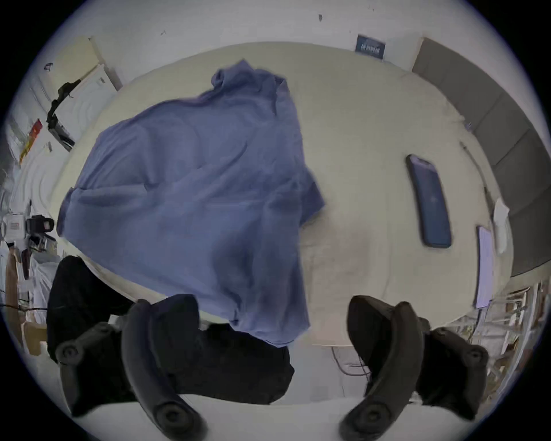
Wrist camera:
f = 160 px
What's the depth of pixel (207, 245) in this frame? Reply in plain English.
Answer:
The depth of pixel (207, 245) is 18.3 cm.
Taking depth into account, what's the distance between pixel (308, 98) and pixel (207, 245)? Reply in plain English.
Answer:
A straight line from pixel (308, 98) to pixel (207, 245) would be 29.9 cm long.
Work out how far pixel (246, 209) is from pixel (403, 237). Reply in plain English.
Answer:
A straight line from pixel (246, 209) to pixel (403, 237) would be 20.4 cm long.
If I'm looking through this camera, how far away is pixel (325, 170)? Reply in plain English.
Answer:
The distance from the camera to pixel (325, 170) is 19.0 cm.
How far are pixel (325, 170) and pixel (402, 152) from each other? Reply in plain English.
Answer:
As the crow flies, pixel (325, 170) to pixel (402, 152) is 15.7 cm.
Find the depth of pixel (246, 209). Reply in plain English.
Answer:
The camera is separated from pixel (246, 209) by 20.6 cm.
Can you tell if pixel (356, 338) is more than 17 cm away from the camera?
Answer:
no
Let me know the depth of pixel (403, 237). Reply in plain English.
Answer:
The distance from the camera to pixel (403, 237) is 16.1 cm.
